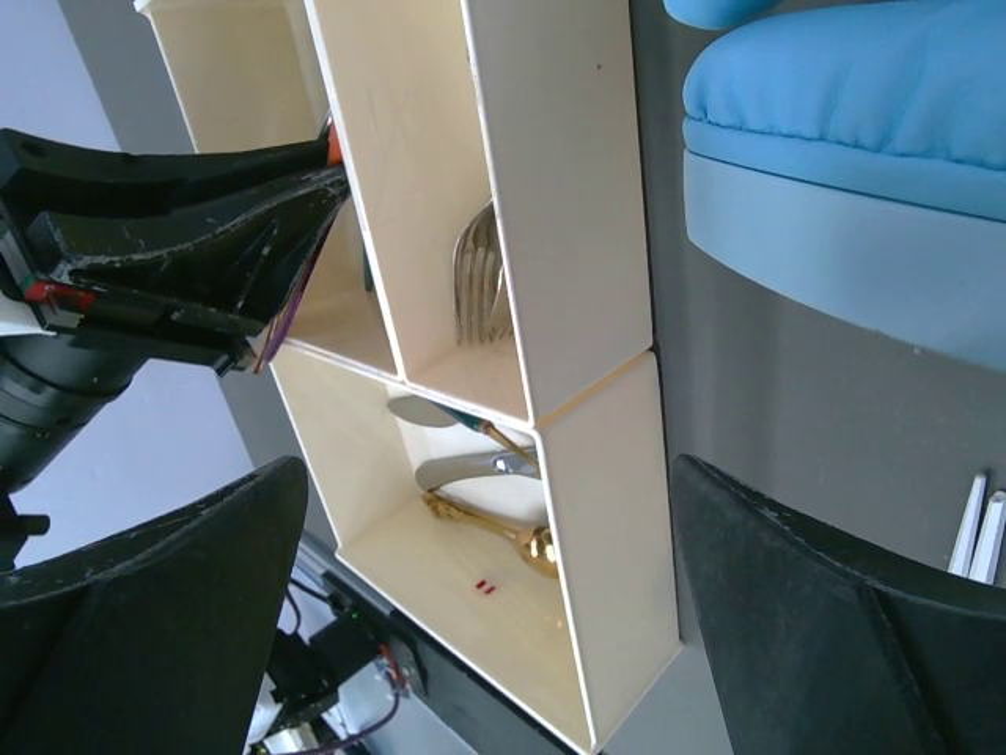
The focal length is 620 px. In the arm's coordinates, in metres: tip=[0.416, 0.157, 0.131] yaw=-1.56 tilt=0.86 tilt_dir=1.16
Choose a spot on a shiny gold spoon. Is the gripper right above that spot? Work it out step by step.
Shiny gold spoon: at (532, 541)
Where the gripper would land: (727, 321)
Error right in the image: about -0.077 m
Error up in the image: about -0.162 m
Image right, in the arm's axes = (cos(yaw), sin(yaw)) = (cos(-1.56), sin(-1.56)) = (0.011, -1.000)
Image up, in the arm's axes = (-sin(yaw), cos(yaw)) = (1.000, 0.011)
Move = error right * image right + error up * image up = -0.077 * (0.011, -1.000) + (-0.162) * (1.000, 0.011) = (-0.163, 0.075) m
Goal = tip + move = (0.416, 0.157) + (-0.163, 0.075) = (0.253, 0.232) m
Length of the move = sqrt((-0.163)^2 + 0.075^2) = 0.179 m
Lined up (within 0.02 m)? 0.179 >= 0.02, so no
